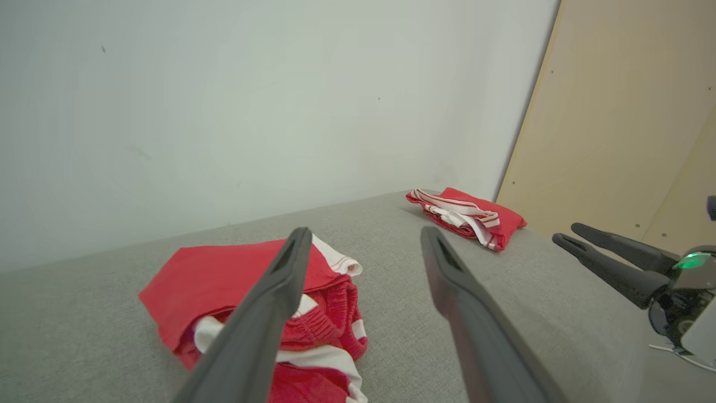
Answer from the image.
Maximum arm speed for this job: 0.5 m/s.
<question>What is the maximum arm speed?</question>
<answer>The maximum arm speed is 0.5 m/s.</answer>
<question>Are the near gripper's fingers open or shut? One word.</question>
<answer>Open</answer>
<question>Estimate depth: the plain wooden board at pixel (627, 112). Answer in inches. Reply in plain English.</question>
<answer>Maybe 36.9 in.</answer>
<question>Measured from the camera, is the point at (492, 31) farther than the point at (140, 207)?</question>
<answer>Yes</answer>
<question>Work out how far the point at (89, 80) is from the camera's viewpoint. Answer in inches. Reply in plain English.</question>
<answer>The point at (89, 80) sits about 15.6 in away.</answer>
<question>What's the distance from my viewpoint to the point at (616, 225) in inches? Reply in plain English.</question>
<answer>The depth is 39.8 in.</answer>
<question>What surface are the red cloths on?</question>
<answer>A plain grey surface</answer>
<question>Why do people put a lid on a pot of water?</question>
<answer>To make it boil faster</answer>
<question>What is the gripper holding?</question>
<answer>The gripper isn't holding anything.</answer>
